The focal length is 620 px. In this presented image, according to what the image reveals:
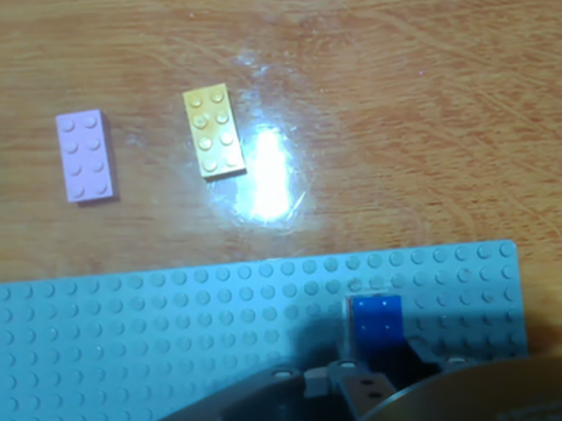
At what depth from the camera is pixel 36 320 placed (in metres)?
0.223

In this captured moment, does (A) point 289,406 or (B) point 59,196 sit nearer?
(A) point 289,406

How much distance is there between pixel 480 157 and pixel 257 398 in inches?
5.81

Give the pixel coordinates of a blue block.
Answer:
(378, 323)

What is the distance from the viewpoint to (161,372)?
0.726 feet

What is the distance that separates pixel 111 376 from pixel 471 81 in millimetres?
172

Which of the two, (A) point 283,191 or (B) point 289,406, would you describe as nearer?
(B) point 289,406

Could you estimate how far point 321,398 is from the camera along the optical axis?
5.24 inches

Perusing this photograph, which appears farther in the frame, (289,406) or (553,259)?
(553,259)

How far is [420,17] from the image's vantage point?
23.5cm

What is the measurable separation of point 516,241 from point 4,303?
18.8 cm

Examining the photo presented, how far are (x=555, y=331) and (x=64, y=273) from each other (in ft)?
0.597

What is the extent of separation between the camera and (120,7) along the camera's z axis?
0.235 meters

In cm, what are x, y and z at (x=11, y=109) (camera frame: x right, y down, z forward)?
(-10.2, -3.8, 23.2)

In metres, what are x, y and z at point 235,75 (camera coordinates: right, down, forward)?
(-0.017, -0.051, 0.233)

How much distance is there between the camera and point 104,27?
234mm

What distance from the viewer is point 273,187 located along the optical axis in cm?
23.1

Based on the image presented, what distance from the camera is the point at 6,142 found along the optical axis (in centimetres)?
23.2
